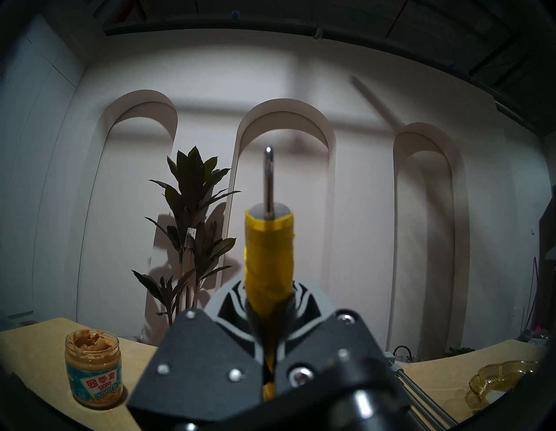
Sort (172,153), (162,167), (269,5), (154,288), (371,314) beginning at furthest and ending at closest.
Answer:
(269,5) → (162,167) → (172,153) → (371,314) → (154,288)

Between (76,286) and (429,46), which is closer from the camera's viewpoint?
(76,286)

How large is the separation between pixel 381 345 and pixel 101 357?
1779mm

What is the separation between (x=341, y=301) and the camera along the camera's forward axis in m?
1.473

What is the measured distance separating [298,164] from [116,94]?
5.812ft

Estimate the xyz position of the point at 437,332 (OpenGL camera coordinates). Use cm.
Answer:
(148.9, -107.2, -162.1)

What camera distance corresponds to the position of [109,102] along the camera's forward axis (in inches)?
64.31

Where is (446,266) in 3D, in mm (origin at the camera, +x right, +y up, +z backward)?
(1582, -485, -1719)

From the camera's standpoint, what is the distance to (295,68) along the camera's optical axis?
176.5 cm

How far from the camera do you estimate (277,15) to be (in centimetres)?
313.4

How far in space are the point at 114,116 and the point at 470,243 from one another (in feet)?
11.222

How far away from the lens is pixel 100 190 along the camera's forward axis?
5.576 feet

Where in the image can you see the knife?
(268, 241)

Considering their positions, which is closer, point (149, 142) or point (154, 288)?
point (154, 288)

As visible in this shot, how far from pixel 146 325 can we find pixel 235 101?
1.843 metres

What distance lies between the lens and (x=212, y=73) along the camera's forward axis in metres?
1.718

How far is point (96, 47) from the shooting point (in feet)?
5.444

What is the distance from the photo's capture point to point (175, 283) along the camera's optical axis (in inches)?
56.61
